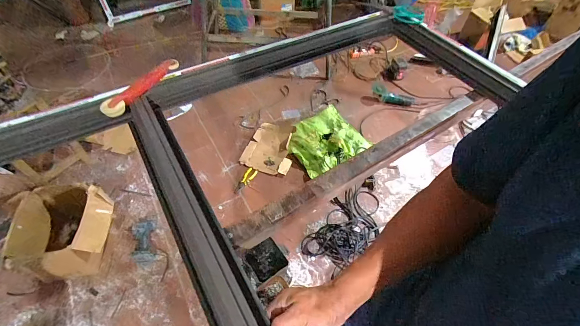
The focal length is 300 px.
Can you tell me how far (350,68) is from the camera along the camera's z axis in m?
2.253

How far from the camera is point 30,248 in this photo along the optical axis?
3.714 feet

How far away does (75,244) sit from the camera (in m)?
1.110

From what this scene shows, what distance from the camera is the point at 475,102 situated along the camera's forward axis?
2.458ft

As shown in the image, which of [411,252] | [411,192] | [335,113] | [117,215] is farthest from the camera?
[335,113]

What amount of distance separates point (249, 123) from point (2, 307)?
1.354 meters

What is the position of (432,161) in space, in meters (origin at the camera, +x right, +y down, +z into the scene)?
(0.811, -0.009, 1.694)

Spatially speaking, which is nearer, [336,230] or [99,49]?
[336,230]

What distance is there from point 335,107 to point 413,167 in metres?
0.617

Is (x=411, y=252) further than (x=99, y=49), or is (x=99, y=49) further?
(x=99, y=49)

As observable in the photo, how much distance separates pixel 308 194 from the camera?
565mm

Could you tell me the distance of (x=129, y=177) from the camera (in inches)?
60.39

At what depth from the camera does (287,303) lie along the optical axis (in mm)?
414

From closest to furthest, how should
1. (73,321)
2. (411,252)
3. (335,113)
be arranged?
(411,252) < (73,321) < (335,113)

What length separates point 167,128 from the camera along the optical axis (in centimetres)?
61.2

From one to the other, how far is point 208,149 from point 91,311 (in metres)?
0.898

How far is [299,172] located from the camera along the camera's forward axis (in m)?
1.611

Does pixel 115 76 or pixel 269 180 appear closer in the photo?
pixel 269 180

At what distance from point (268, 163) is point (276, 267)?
579mm

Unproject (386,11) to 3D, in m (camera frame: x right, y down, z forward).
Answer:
(0.296, -0.466, 0.913)

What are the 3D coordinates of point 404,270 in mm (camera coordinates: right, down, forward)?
(155, 146, 402)

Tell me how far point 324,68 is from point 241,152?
101.0cm

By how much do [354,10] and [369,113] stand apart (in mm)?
1114
